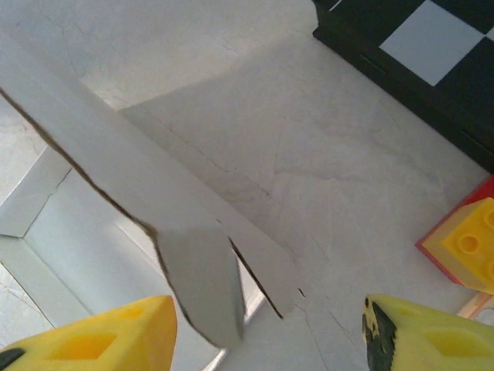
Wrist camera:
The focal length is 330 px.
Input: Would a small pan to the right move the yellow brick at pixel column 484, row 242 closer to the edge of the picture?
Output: No
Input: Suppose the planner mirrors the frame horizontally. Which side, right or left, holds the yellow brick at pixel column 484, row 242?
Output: Left
